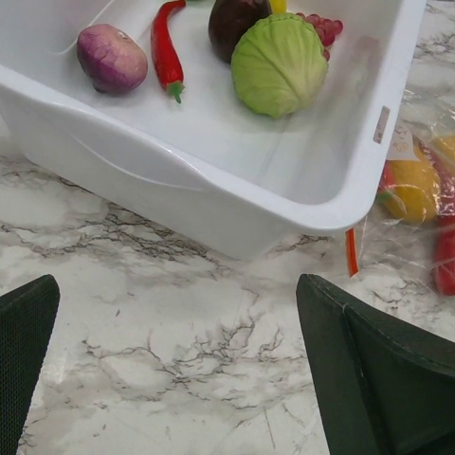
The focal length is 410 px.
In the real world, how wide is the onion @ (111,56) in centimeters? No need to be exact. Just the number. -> 6
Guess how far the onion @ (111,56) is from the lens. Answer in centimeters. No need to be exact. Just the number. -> 39
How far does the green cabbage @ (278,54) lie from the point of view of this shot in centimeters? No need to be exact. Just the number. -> 39
